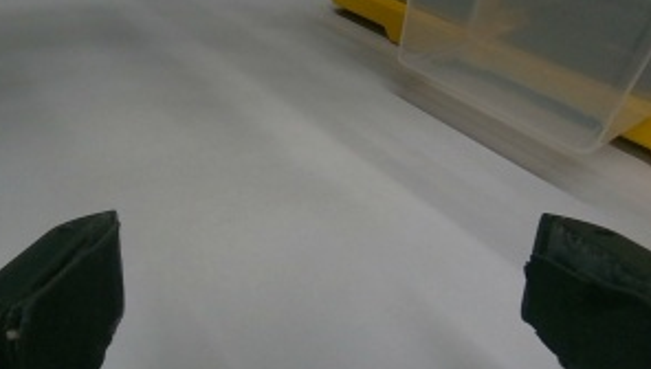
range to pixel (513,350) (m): 0.166
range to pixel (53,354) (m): 0.063
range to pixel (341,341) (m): 0.159
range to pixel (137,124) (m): 0.249
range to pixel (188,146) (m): 0.238
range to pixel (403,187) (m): 0.230
